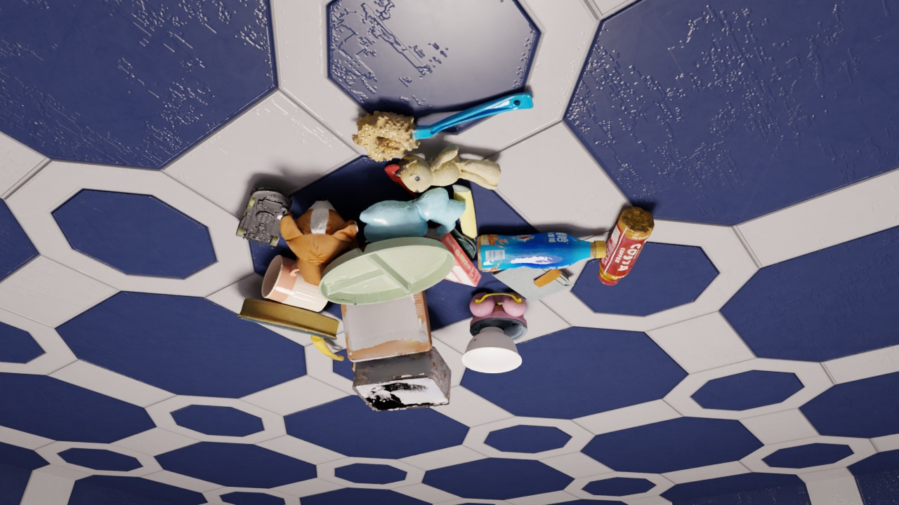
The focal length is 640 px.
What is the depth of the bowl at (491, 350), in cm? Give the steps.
Opposite edges: (461, 358), (521, 358)
True span ≈ 12.0 cm
Apparent span = 521 − 461 = 60 px
Distance = focal length × true span ÷ apparent span = 640 × 12.0 ÷ 60 = 128.0 cm
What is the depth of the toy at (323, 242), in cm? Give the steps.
Opposite edges: (300, 274), (354, 220)
True span ≈ 12.4 cm
Apparent span = √((354 − 300)² + (274 − 220)²) = 76 px
Distance = focal length × true span ÷ apparent span = 640 × 12.4 ÷ 76 = 104.4 cm
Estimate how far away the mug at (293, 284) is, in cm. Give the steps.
Opposite edges: (262, 282), (327, 300)
True span ≈ 12.5 cm
Apparent span = √((327 − 262)² + (300 − 282)²) = 67 px
Distance = focal length × true span ÷ apparent span = 640 × 12.5 ÷ 67 = 119.4 cm
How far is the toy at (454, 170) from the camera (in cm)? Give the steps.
Opposite edges: (396, 173), (500, 169)
True span ≈ 15.4 cm
Apparent span = √((500 − 396)² + (173 − 169)²) = 104 px
Distance = focal length × true span ÷ apparent span = 640 × 15.4 ÷ 104 = 94.8 cm
